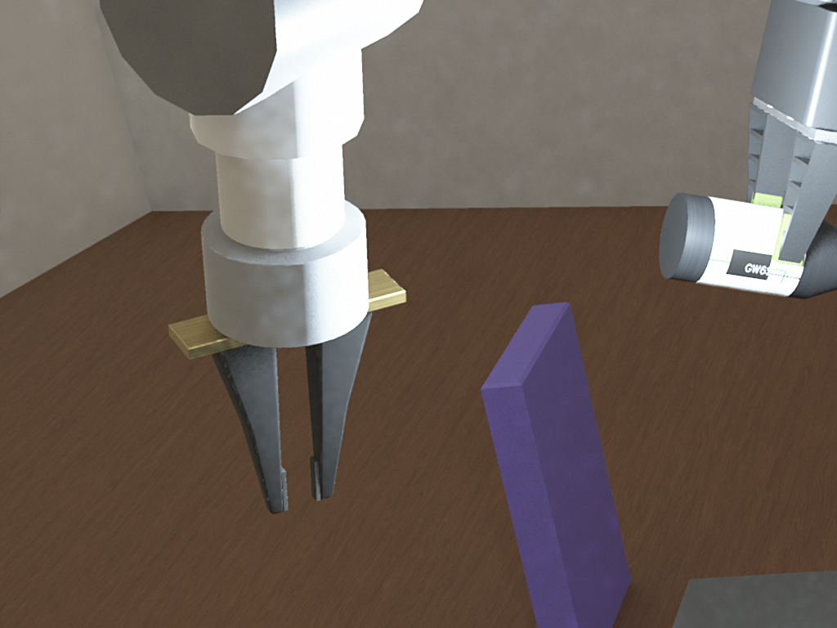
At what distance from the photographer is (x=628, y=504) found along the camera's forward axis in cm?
307.5

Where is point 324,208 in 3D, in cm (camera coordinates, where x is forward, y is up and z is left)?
(92.0, 4.4, 3.9)

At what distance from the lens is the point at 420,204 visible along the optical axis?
4606 millimetres

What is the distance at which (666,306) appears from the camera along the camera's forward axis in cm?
375.6

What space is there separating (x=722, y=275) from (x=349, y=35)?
1.075 ft

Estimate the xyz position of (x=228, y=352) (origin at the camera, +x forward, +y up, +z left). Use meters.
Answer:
(0.950, -0.016, 0.082)

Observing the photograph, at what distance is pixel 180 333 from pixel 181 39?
14.6 centimetres

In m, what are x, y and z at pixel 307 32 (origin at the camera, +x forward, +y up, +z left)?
(0.843, 0.108, 0.043)

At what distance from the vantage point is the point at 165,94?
0.877 metres

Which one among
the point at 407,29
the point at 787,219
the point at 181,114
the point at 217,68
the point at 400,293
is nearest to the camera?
the point at 217,68

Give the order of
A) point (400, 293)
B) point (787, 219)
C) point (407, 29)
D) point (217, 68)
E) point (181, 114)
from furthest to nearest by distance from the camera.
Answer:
point (181, 114) → point (407, 29) → point (787, 219) → point (400, 293) → point (217, 68)

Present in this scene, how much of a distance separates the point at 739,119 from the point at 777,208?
2.984 metres

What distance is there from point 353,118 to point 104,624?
2.300 metres

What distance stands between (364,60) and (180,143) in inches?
23.65

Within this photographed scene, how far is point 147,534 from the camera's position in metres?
3.362

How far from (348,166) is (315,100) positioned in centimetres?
380.2

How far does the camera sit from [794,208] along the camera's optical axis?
3.614 ft

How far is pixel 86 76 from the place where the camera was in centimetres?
489.9

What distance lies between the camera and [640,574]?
9.432ft

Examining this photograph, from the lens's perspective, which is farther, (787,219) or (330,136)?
(787,219)

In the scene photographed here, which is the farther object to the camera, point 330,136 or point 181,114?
point 181,114

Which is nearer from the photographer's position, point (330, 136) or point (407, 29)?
point (330, 136)

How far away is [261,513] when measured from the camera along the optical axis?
10.943 feet
